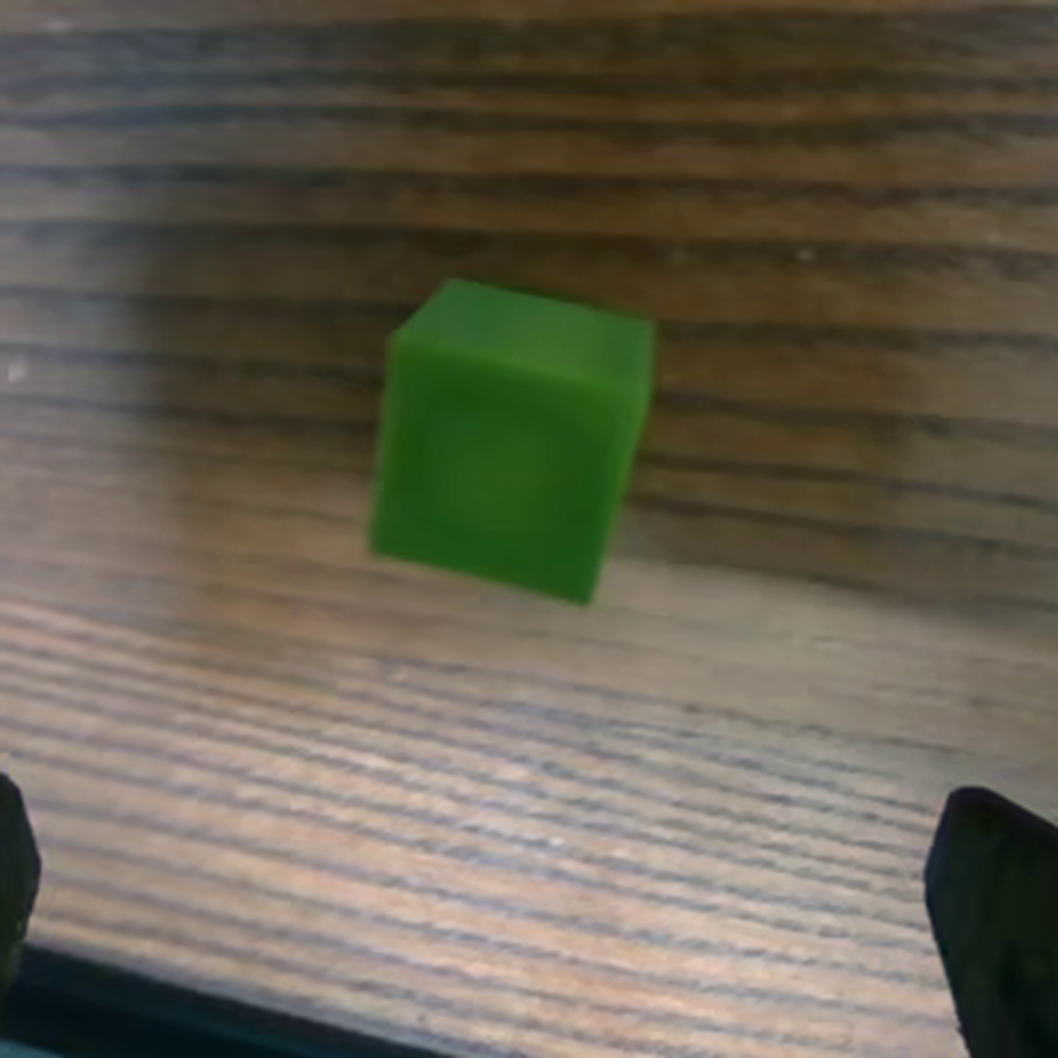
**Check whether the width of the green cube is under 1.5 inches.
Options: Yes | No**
Yes

